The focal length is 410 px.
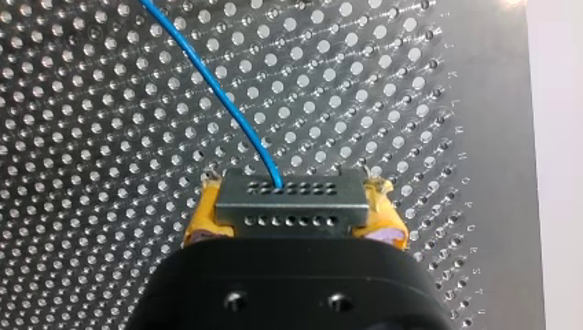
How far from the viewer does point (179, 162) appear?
0.349 m

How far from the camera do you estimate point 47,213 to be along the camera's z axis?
39.1cm

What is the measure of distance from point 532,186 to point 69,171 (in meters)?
0.383

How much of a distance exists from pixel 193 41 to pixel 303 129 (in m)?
0.106

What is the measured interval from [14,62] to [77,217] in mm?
144

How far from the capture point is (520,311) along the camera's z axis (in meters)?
0.344

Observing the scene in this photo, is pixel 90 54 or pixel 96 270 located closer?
pixel 90 54

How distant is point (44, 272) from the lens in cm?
41.8

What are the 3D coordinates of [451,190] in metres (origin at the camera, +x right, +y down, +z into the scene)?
(0.125, 0.016, 0.319)

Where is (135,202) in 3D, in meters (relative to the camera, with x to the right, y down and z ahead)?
(-0.139, 0.030, 0.370)

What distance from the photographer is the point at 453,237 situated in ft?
1.087

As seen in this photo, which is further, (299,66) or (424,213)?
(424,213)

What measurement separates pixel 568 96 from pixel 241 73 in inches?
9.37

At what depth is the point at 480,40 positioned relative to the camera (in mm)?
279

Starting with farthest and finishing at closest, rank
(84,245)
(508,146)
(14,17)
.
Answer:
1. (84,245)
2. (14,17)
3. (508,146)

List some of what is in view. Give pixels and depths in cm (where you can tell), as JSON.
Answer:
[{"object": "thin blue cable", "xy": [206, 76]}, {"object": "perforated table", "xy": [103, 171], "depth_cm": 36.4}, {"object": "grey connector", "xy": [289, 201]}]

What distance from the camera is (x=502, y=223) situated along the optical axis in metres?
0.321

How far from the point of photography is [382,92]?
302 mm
